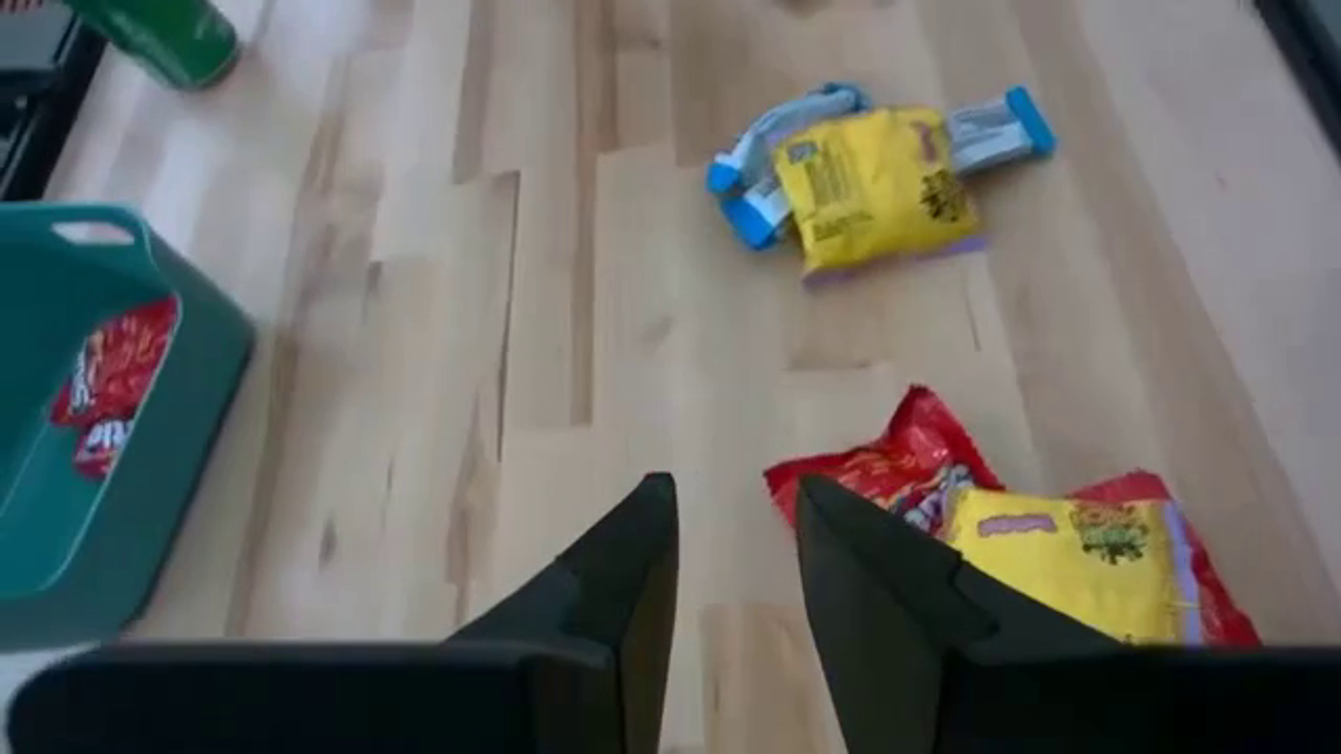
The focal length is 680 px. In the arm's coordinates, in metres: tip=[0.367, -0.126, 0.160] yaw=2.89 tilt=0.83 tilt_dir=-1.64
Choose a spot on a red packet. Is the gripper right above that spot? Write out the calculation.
Red packet: pixel (906, 470)
Spot straight below the gripper: (790, 626)
Offset right in the picture ≈ 0.046 m
Offset up in the picture ≈ 0.050 m
Picture right, in the arm's axes = (cos(yaw), sin(yaw)) = (cos(2.89), sin(2.89)) = (-0.969, 0.249)
Picture up, in the arm's axes = (-sin(yaw), cos(yaw)) = (-0.249, -0.969)
Move = offset right × picture right + offset up × picture up = 0.046 × (-0.969, 0.249) + 0.050 × (-0.249, -0.969) = (-0.057, -0.037) m
Goal = tip + move = (0.367, -0.126) + (-0.057, -0.037) = (0.310, -0.163) m
Distance to move = √((-0.057)² + (-0.037)²) = 0.068 m
Lined up (within 0.02 m)? 0.068 ≥ 0.02, so no
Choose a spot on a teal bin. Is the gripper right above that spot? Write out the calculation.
Teal bin: pixel (86, 530)
Spot straight below the gripper: (790, 626)
Offset right in the picture ≈ -0.285 m
Offset up in the picture ≈ 0.037 m
Picture right, in the arm's axes = (cos(yaw), sin(yaw)) = (cos(2.89), sin(2.89)) = (-0.969, 0.249)
Picture up, in the arm's axes = (-sin(yaw), cos(yaw)) = (-0.249, -0.969)
Move = offset right × picture right + offset up × picture up = -0.285 × (-0.969, 0.249) + 0.037 × (-0.249, -0.969) = (0.267, -0.107) m
Goal = tip + move = (0.367, -0.126) + (0.267, -0.107) = (0.634, -0.233) m
Distance to move = √(0.267² + (-0.107)²) = 0.288 m
Lined up (within 0.02 m)? 0.288 ≥ 0.02, so no
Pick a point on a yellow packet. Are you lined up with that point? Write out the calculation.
Yellow packet: pixel (876, 197)
Spot straight below the gripper: (790, 626)
Offset right in the picture ≈ 0.050 m
Offset up in the picture ≈ 0.165 m
Picture right, in the arm's axes = (cos(yaw), sin(yaw)) = (cos(2.89), sin(2.89)) = (-0.969, 0.249)
Picture up, in the arm's axes = (-sin(yaw), cos(yaw)) = (-0.249, -0.969)
Move = offset right × picture right + offset up × picture up = 0.050 × (-0.969, 0.249) + 0.165 × (-0.249, -0.969) = (-0.090, -0.147) m
Goal = tip + move = (0.367, -0.126) + (-0.090, -0.147) = (0.277, -0.273) m
Distance to move = √((-0.090)² + (-0.147)²) = 0.172 m
Lined up (within 0.02 m)? 0.172 ≥ 0.02, so no
